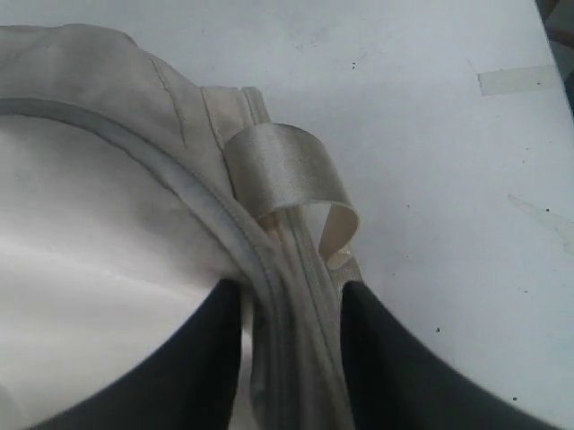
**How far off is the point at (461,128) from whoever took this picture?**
318 mm

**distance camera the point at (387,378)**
89 mm

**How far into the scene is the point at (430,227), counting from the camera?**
289 mm

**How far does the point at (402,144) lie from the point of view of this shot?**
319 mm

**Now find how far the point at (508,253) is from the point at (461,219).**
33 mm

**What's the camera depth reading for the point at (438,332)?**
260 mm

